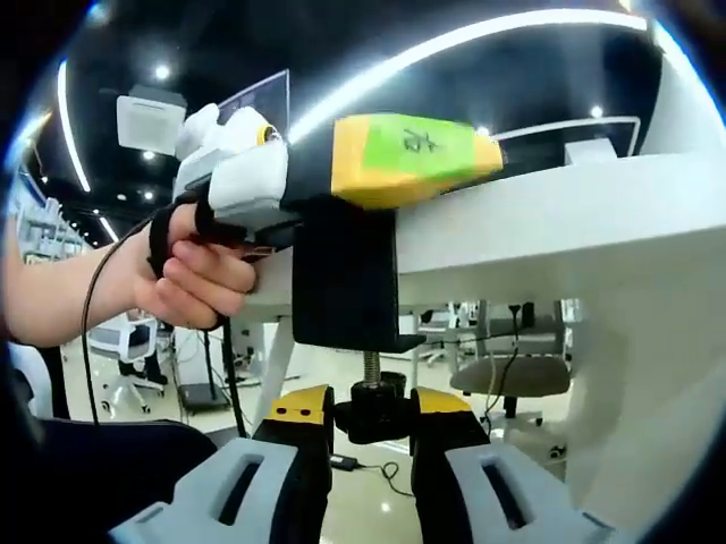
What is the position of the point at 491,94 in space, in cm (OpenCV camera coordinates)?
(132.7, -201.4, 190.4)

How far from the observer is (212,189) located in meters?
0.071

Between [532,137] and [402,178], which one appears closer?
[402,178]

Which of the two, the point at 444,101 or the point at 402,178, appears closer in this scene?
the point at 402,178

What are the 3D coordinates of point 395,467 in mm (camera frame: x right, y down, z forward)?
(93, 851, 791)

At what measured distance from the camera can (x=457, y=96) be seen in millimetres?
2041

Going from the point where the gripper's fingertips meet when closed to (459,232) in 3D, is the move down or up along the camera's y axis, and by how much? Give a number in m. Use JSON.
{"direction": "up", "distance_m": 0.067}

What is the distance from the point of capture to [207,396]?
122.3cm

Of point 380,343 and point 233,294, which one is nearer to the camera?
point 380,343

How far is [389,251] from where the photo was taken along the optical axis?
3.08 inches

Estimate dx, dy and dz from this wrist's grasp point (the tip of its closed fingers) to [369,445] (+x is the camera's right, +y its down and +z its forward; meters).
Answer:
(-0.036, 0.834, 0.872)

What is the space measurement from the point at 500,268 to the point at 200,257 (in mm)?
148

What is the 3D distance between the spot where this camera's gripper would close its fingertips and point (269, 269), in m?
0.097

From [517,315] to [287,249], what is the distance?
2.013 ft

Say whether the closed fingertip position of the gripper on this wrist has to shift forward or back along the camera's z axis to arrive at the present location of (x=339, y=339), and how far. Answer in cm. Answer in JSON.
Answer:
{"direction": "back", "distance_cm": 4.3}

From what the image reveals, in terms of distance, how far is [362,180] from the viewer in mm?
56

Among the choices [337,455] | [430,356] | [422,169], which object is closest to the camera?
[422,169]

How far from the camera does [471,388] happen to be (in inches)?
31.27

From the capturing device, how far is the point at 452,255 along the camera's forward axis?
0.069 metres

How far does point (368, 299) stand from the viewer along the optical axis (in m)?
0.080

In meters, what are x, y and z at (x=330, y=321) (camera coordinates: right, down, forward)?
(-0.016, 0.018, 0.087)

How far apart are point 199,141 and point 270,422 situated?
0.158 meters

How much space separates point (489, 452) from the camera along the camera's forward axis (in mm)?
49

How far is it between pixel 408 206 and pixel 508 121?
3.327m

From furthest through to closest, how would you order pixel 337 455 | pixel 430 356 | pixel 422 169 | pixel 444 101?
pixel 430 356
pixel 444 101
pixel 337 455
pixel 422 169

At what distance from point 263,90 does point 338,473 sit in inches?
63.74

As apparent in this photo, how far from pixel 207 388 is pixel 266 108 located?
1.883m
